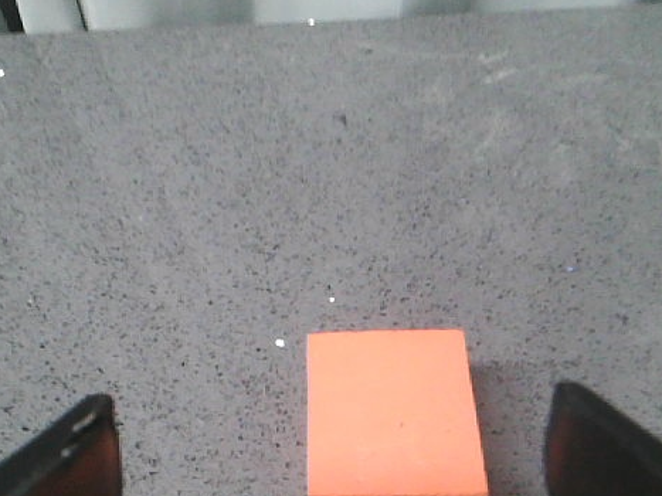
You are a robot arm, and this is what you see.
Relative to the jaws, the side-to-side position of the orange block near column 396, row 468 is 0.020 m right.
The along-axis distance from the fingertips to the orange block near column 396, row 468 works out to 0.096 m.
